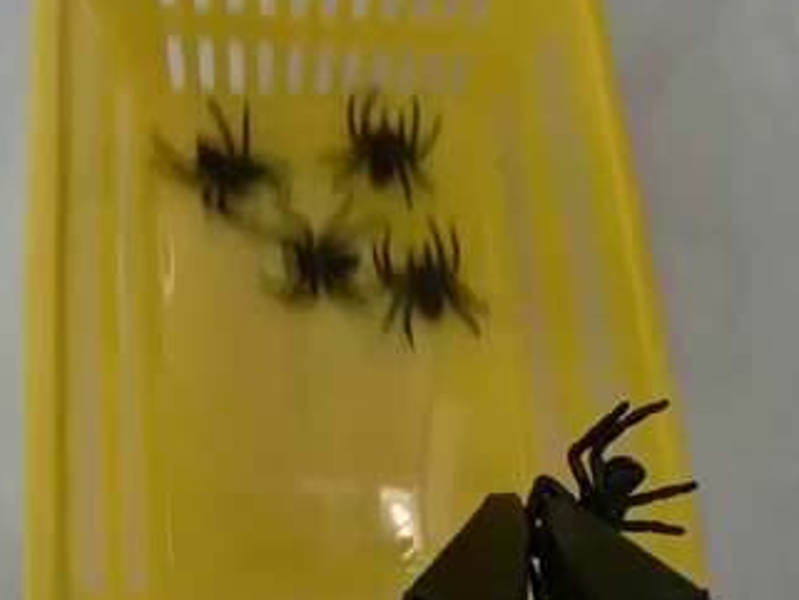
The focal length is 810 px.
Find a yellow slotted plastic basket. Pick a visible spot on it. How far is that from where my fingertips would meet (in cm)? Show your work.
Where the fingertips would meet: pixel (534, 533), depth ~ 11.0 cm
Yellow slotted plastic basket: pixel (105, 509), depth ~ 14.6 cm
Forward = object depth - fingertip depth = 14.6 - 11.0 = 3.6 cm
Right of the fingertips ~ -7.4 cm
Down from the fingertips ~ 0.2 cm
Distance = sqrt(forward**2 + right**2 + down**2) = sqrt(3.6**2 + (-7.4)**2 + 0.2**2) = 8.2 cm
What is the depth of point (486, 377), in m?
0.203
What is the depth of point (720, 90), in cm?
25.0
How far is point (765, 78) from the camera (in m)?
0.256
